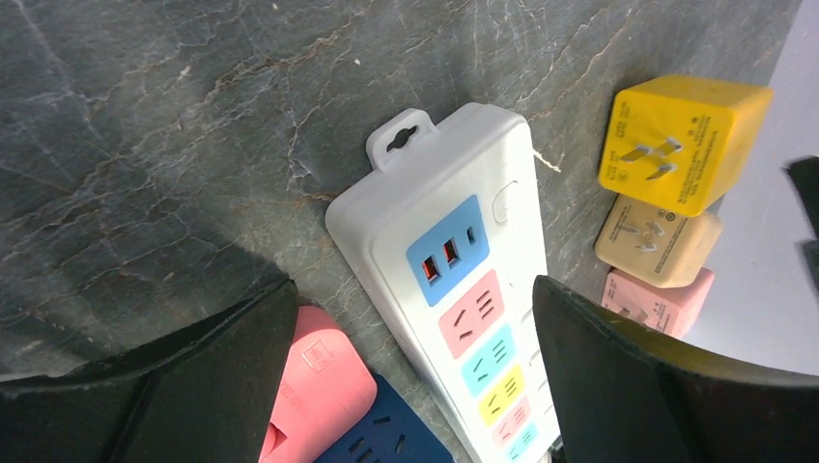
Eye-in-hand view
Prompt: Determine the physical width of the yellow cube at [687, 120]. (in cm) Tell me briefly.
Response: In reality, the yellow cube at [687, 120] is 7.9 cm wide.

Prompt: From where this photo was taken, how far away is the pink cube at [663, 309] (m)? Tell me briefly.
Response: The pink cube at [663, 309] sits 0.316 m from the camera.

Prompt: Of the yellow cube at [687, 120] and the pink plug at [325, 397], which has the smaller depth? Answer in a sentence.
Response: Of the yellow cube at [687, 120] and the pink plug at [325, 397], the lower depth value goes to the pink plug.

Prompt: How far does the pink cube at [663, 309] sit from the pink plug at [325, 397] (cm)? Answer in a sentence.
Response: The real-world distance between the pink plug at [325, 397] and the pink cube at [663, 309] is approximately 27.0 cm.

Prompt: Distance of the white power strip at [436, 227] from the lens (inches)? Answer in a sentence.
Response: The white power strip at [436, 227] lies at roughly 5.6 in from the camera.

